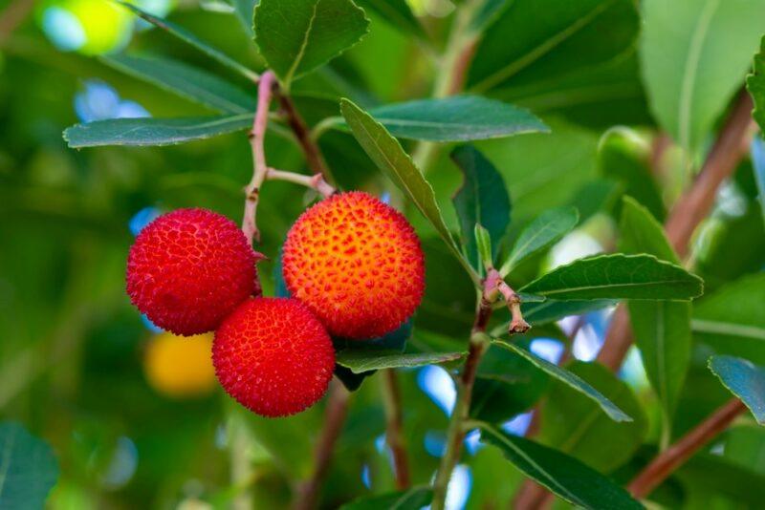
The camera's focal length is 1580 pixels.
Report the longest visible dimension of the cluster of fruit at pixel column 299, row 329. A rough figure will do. I'd put the cluster of fruit at pixel column 299, row 329 at 5 centimetres.
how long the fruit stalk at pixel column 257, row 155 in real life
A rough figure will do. Around 3 centimetres long.
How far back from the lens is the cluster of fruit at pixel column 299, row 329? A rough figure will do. Maybe 25 centimetres.
